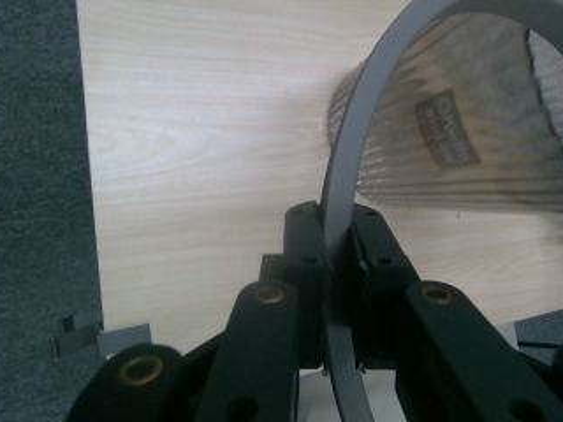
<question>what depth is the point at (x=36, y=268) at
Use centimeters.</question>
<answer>90.1</answer>
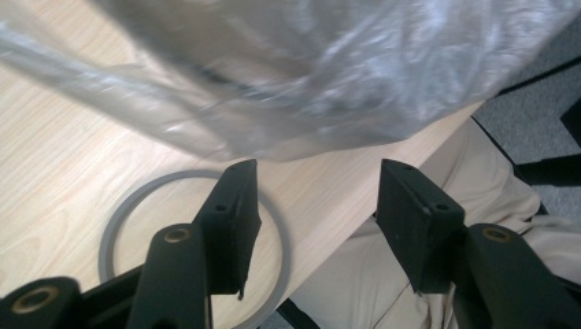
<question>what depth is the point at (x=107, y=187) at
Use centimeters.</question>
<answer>32.7</answer>
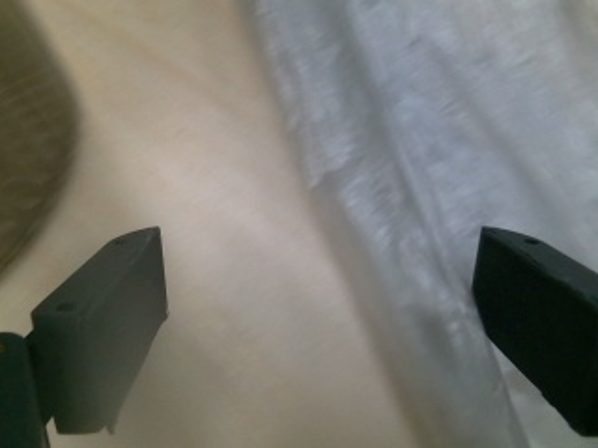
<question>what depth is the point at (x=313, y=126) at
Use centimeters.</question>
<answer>16.1</answer>
